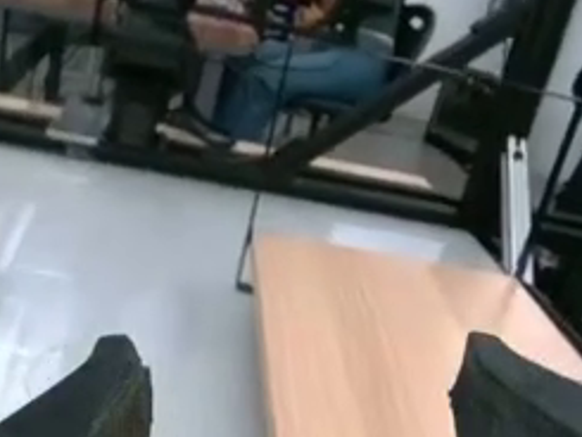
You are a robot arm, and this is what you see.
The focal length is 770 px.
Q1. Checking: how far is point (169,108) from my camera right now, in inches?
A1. It's 30 inches away.

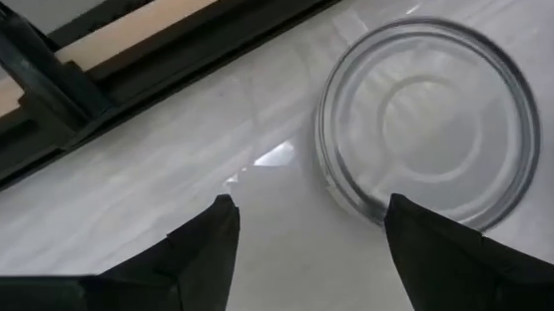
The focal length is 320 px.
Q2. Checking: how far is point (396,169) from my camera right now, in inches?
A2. It's 5 inches away.

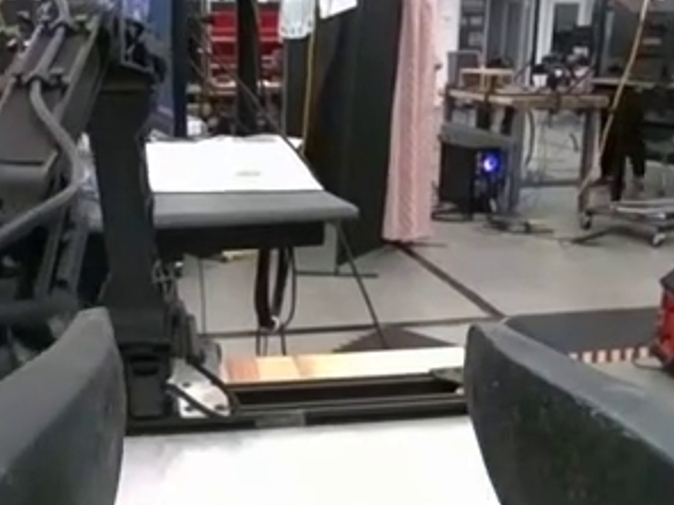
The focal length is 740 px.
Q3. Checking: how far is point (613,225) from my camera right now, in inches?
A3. It's 175 inches away.

